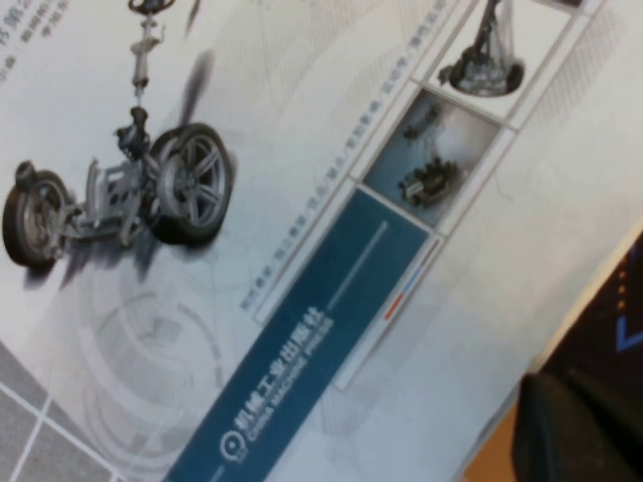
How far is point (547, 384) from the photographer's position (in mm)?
109

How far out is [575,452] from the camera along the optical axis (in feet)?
0.283

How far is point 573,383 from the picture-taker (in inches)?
4.31

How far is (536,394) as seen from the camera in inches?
4.25

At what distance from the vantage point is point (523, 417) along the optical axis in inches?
4.50

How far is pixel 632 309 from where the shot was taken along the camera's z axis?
0.135 meters

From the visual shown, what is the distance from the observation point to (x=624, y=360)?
13.5cm

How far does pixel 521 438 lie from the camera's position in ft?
0.380
